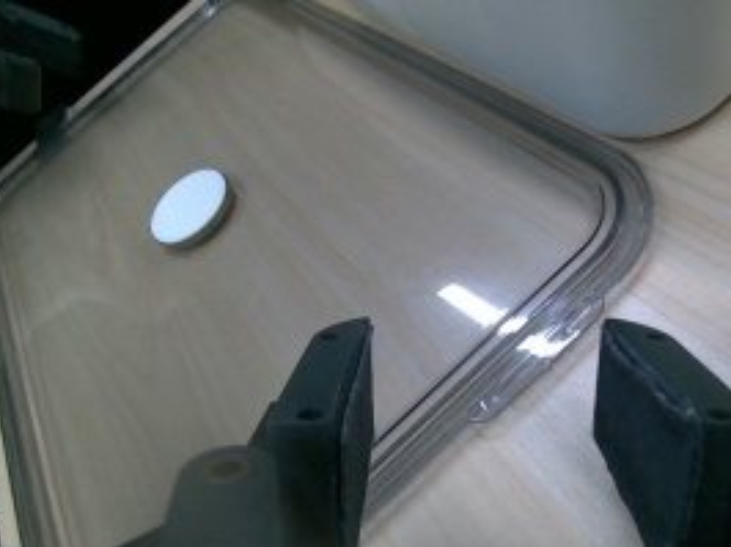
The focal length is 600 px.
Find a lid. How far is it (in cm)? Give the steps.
Location: (427, 213)
Endpoints: (16, 509), (478, 86)
Span in the image = √((478 - 16)² + (509 - 86)²) = 626 px
Actual span ≈ 20.3 cm
Distance from the camera = focal length × actual span / span in the image = 600 × 20.3 / 626 = 19.5 cm
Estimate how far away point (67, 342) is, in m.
0.23
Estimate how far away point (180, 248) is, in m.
0.23
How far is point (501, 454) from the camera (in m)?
0.14
